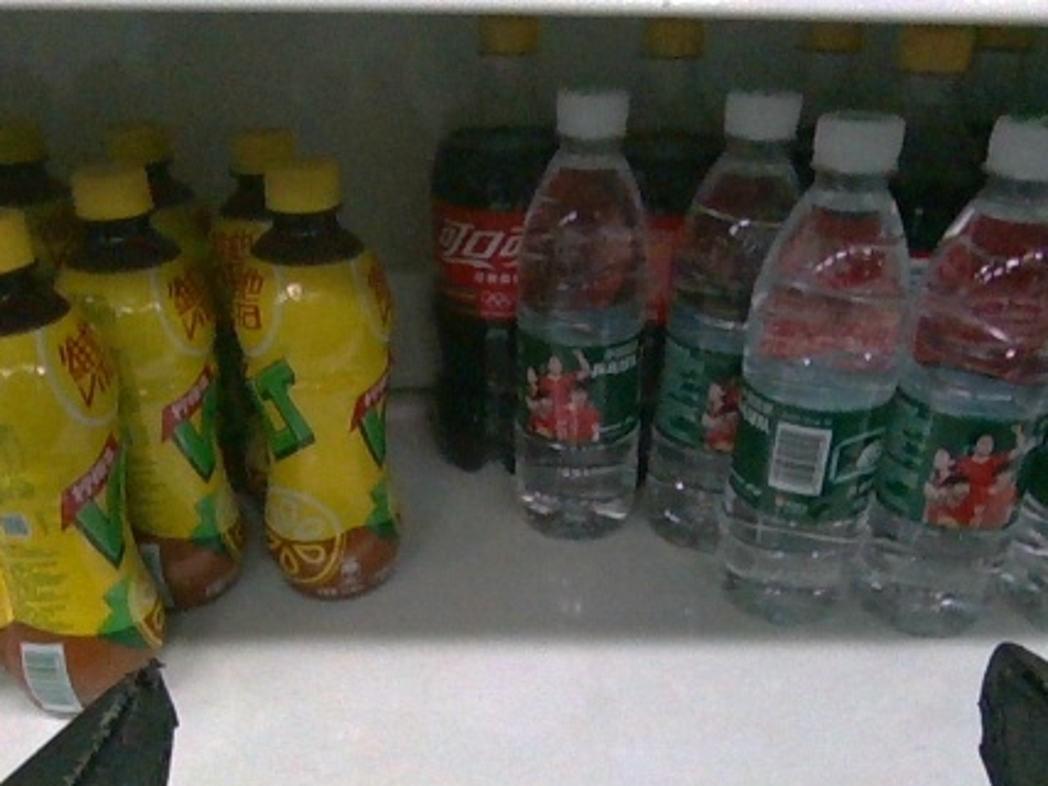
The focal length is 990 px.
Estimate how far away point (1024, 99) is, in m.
0.45
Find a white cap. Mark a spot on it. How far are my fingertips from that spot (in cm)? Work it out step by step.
Where the fingertips would meet: pixel (567, 713), depth: about 10.0 cm
White cap: pixel (1029, 146), depth: about 35.5 cm
Ahead = object depth - fingertip depth = 35.5 - 10.0 = 25.5 cm
Right of the fingertips: about 18.9 cm
Down from the fingertips: about -14.7 cm
Distance = sqrt(ahead^2 + right^2 + down^2) = sqrt(25.5^2 + 18.9^2 + (-14.7)^2) = 35.0 cm
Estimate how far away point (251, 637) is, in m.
0.45
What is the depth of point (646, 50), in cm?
51.6
